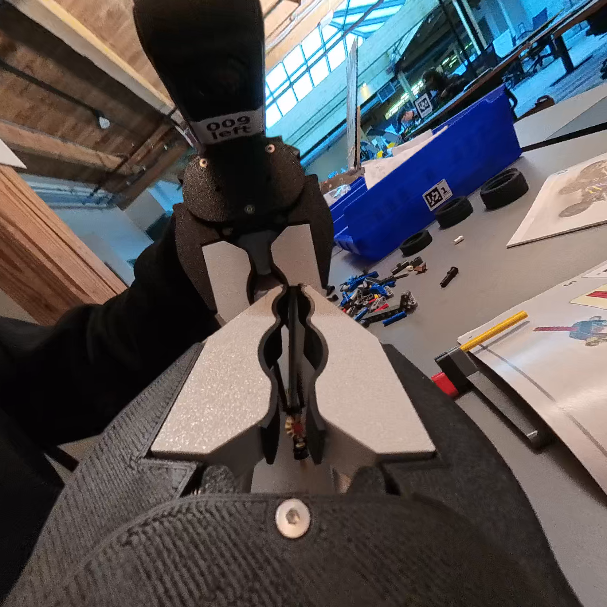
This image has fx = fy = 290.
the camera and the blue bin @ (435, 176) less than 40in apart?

Yes.

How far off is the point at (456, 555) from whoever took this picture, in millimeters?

45

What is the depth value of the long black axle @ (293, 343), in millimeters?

153

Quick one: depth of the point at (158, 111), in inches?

168.2

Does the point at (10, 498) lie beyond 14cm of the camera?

Yes.

